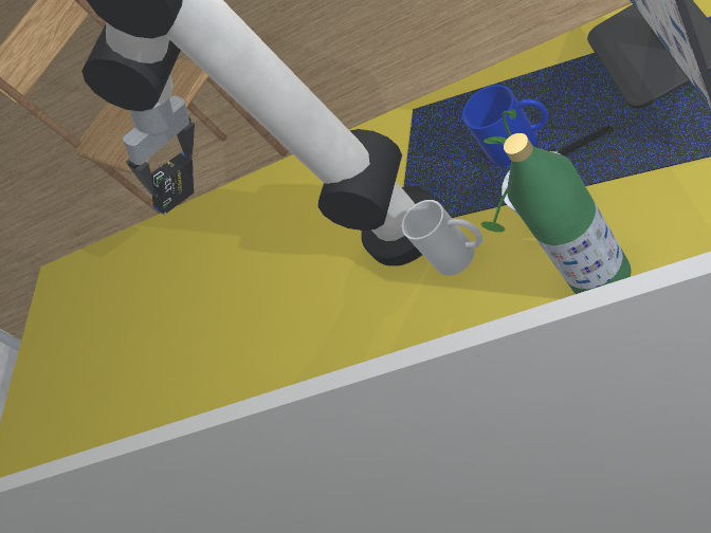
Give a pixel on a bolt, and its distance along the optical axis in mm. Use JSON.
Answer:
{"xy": [584, 141], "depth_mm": 1306}

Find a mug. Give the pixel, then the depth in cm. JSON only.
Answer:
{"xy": [491, 111], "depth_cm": 140.0}

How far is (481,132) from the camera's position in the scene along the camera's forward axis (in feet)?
4.359

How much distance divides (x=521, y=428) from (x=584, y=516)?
0.309 metres

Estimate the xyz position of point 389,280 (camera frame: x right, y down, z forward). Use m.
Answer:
(0.057, 0.024, 1.400)

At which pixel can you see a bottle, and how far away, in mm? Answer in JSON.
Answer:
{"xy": [563, 216], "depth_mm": 1015}

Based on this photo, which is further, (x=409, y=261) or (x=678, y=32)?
(x=409, y=261)

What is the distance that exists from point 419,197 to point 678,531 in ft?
2.130

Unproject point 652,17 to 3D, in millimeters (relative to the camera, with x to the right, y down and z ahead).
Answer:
(428, -359, 1200)

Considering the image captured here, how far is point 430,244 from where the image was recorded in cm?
126.9

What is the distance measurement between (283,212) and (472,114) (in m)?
0.449

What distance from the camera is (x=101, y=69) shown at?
1.176 m

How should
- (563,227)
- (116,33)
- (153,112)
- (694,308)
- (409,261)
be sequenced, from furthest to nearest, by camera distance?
(409,261), (153,112), (116,33), (563,227), (694,308)

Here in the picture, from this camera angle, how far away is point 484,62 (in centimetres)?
273.6

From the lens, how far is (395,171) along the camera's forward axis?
51.98 inches

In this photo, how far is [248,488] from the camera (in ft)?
3.401

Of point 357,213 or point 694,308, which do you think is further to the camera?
point 357,213

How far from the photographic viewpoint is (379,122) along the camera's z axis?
162.9 centimetres

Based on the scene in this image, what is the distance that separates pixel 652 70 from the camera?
1.314 meters

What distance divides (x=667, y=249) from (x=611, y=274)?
0.099 metres
